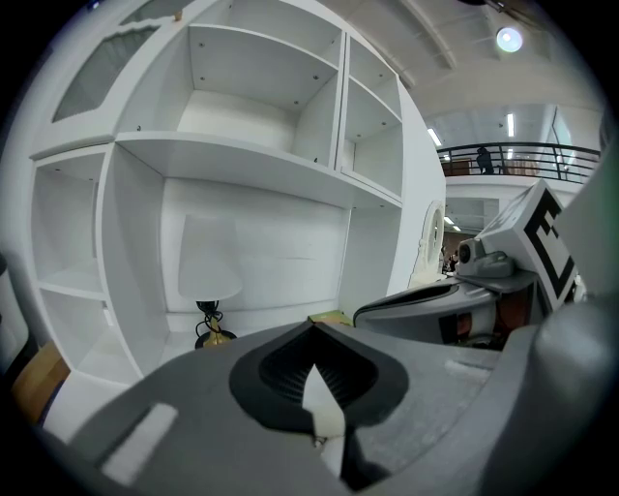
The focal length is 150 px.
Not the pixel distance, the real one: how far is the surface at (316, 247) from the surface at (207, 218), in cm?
40.4 cm.
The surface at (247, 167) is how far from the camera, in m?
0.255 m.
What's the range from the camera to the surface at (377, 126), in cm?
41.5 cm.
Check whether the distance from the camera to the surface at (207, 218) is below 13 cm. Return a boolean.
False
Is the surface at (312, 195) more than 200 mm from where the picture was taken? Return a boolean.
True
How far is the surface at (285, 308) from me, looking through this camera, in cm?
53.9 cm.
